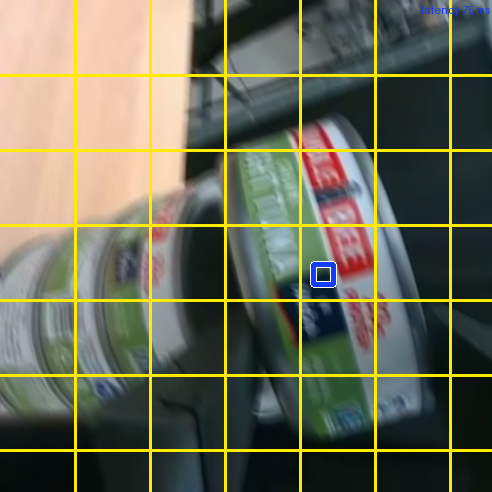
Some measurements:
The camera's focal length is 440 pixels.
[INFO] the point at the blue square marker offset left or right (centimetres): 0.7 left
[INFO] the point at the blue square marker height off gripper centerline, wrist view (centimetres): 1.9 up
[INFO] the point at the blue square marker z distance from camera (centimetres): 9.0
